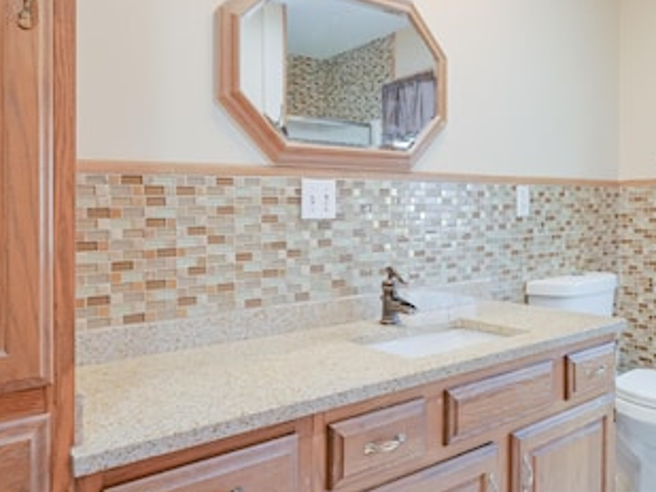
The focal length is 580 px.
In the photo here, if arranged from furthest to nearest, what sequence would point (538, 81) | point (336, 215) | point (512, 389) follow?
point (538, 81) → point (336, 215) → point (512, 389)

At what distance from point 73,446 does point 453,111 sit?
1.62 meters

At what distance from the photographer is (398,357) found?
1469mm

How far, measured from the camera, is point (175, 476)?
3.44ft

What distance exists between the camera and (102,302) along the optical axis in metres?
1.49

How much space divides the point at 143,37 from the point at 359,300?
3.21ft

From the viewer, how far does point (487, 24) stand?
2.19m

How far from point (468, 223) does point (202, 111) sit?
106 centimetres

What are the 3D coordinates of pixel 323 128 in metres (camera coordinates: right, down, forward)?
(0.00, -0.36, 1.77)

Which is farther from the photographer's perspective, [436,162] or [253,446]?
[436,162]

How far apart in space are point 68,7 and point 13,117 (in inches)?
7.6

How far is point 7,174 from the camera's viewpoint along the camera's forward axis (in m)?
0.88

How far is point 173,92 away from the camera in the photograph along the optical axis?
1.56 meters

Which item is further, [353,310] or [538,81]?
[538,81]

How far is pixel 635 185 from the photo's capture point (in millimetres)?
2695

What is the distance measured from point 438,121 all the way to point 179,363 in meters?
1.17

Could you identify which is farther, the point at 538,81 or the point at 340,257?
the point at 538,81

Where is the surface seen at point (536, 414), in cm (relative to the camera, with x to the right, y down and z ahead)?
(58, 46, 158)

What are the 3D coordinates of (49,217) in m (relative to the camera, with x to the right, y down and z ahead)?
(-0.40, -0.05, 0.92)

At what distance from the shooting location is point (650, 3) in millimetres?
2589

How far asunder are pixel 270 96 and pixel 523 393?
108 cm

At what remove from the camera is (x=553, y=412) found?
1628mm

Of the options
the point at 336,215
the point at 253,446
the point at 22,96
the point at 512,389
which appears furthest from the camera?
the point at 336,215
